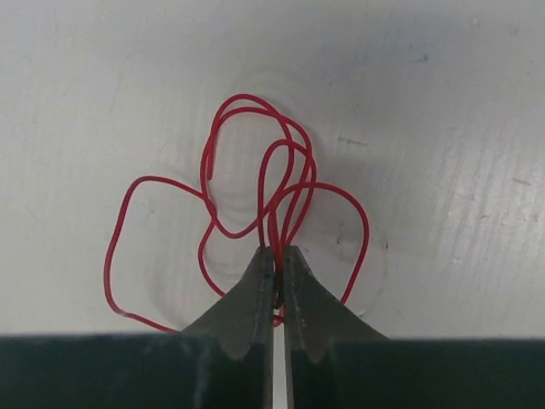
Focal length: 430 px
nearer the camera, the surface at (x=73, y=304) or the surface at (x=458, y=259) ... The surface at (x=458, y=259).
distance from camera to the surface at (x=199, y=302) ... 17.9 cm.
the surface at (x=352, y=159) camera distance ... 15.6 cm.
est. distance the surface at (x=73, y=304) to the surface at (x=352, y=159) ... 14.0 cm.
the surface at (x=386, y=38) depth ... 14.7 cm.
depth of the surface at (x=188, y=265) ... 17.8 cm.
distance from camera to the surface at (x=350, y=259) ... 16.1 cm.
